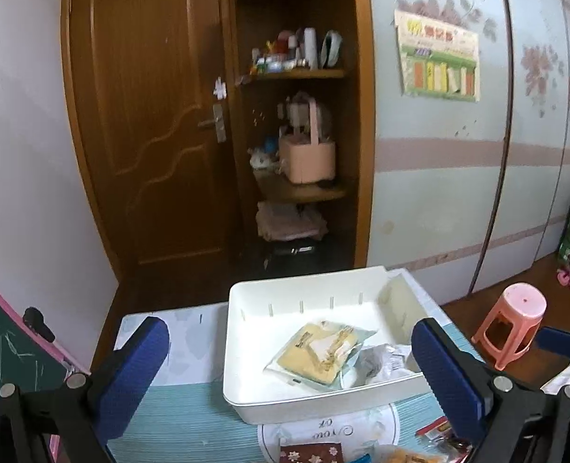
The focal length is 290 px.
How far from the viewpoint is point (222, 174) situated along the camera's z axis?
1476mm

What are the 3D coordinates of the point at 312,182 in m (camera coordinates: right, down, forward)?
(0.102, -0.184, 1.079)

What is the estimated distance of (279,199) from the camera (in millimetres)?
1007

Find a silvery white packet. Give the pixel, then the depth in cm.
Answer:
[378, 364], 37.4 cm

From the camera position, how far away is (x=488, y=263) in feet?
4.39

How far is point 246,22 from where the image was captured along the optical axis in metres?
1.11

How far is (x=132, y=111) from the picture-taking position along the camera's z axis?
121.6 cm

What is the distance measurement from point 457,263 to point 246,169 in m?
1.18

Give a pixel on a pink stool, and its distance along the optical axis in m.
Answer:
(515, 324), 0.890 m

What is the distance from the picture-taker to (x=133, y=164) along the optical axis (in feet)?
4.40

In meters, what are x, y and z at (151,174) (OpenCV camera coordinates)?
(-0.700, -0.299, 1.389)

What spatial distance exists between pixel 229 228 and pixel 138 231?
1.768 feet

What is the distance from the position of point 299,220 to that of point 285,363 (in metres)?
0.94

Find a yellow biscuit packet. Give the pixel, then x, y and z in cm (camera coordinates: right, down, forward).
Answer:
[317,350], at (5.2, 18.7, 43.0)

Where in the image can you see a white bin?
(242, 361)

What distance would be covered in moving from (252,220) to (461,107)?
1184 mm

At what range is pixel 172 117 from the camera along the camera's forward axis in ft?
4.21

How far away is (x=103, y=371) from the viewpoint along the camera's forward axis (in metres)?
0.07

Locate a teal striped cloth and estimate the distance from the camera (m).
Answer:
[190, 437], 0.327 m

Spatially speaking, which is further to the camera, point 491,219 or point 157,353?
point 491,219

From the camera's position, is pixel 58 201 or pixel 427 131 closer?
pixel 427 131

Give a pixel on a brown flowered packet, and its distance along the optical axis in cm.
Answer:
[311, 457], 28.7 cm

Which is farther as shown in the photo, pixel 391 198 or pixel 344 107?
pixel 391 198
